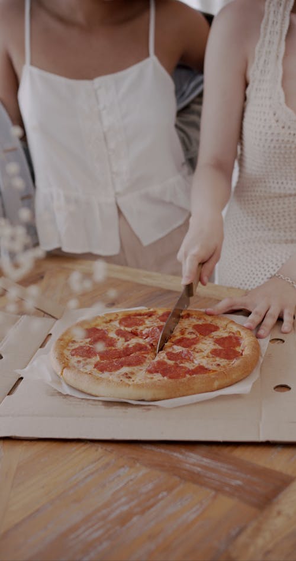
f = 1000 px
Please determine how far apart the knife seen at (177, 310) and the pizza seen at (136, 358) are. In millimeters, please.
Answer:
roughly 119 mm
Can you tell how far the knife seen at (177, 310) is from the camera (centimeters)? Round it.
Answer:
roughly 150 cm
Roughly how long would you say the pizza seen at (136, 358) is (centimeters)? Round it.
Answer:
roughly 30 cm
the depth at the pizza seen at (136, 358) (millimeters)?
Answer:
roughly 1421 mm
